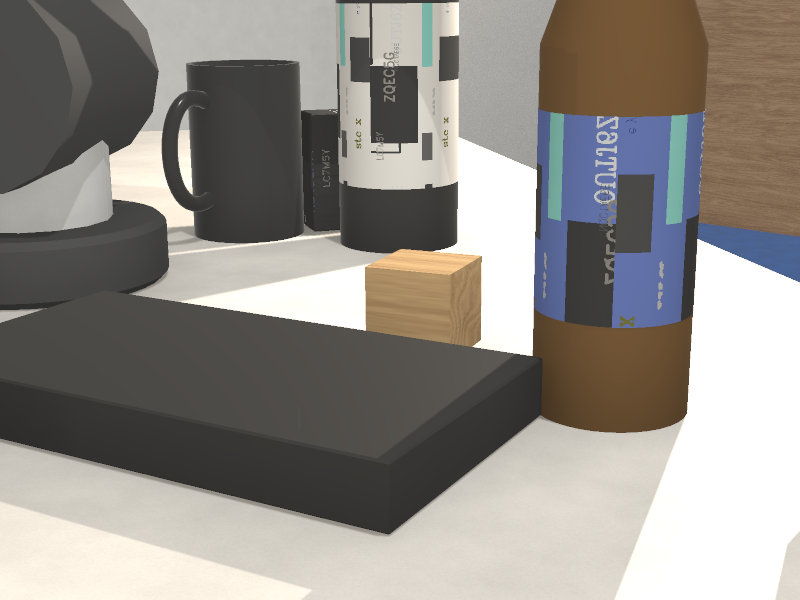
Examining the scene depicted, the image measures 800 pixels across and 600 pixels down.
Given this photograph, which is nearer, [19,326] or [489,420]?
[489,420]

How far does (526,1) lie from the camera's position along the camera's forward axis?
2.405 m

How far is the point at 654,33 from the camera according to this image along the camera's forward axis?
1.300ft

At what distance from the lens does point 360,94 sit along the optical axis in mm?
708

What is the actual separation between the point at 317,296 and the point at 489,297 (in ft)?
0.300

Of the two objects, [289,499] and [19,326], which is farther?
[19,326]

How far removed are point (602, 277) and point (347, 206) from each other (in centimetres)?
34.0

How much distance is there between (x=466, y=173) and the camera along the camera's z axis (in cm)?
104.2

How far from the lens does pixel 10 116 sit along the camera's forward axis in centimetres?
58.4

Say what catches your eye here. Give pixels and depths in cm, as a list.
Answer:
- box (261,403): 39.4 cm
- cube (425,296): 50.7 cm

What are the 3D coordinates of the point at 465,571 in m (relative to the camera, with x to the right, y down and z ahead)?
(0.018, 0.076, 0.329)

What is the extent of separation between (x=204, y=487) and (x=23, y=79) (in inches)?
11.23

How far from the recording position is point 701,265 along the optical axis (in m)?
0.690

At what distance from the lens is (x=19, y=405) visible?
418mm

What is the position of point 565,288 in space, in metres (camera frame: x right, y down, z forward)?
(0.060, -0.004, 0.426)

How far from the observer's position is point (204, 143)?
29.55 inches

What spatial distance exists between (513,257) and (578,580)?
15.92 inches

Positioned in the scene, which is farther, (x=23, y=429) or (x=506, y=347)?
(x=506, y=347)
